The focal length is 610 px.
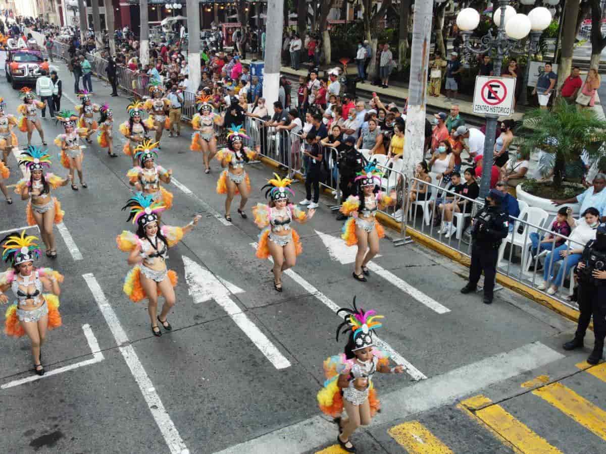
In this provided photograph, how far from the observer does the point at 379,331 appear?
837cm

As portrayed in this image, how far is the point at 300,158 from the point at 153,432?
9.66m

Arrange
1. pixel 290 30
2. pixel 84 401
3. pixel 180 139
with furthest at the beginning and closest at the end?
pixel 290 30 → pixel 180 139 → pixel 84 401

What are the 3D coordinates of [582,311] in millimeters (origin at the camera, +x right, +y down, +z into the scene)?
(3418, 1036, 7671)

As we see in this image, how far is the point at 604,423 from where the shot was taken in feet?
21.5

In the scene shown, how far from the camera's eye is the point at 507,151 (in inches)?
507

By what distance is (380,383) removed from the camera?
723cm

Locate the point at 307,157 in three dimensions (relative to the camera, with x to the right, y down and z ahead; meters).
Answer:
(0.10, -1.52, 13.41)

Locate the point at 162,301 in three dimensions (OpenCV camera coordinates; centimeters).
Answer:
(-214, 113, 922)

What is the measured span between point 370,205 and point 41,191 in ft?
18.1

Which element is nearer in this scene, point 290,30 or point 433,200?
point 433,200

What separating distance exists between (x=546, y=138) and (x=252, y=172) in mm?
7466

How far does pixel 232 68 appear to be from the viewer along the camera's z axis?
26.3 m

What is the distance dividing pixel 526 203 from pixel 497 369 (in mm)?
4283

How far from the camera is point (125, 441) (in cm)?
618

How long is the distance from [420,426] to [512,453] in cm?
92

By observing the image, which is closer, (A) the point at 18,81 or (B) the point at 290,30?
(A) the point at 18,81

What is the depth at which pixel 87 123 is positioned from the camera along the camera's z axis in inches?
695

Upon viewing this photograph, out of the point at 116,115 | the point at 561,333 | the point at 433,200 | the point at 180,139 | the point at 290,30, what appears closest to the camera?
the point at 561,333

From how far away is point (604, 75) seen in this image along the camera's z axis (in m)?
27.5

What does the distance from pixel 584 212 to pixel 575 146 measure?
2213 millimetres

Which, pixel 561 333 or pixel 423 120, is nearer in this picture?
pixel 561 333

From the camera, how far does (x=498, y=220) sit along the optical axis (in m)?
8.59
